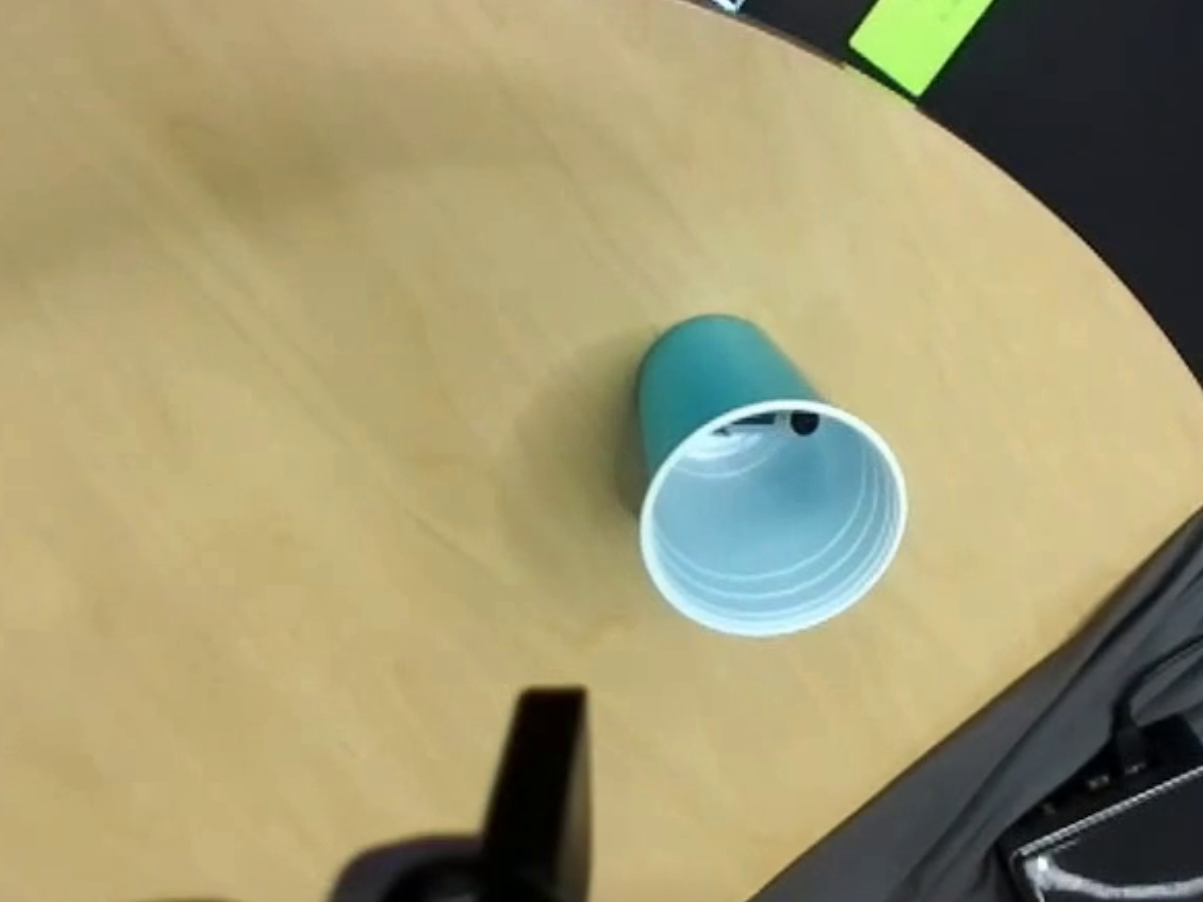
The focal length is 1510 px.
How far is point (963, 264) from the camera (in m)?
0.64
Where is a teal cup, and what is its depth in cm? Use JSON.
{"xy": [773, 489], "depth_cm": 60.0}
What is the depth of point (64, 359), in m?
0.57
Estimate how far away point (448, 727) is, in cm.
70.9
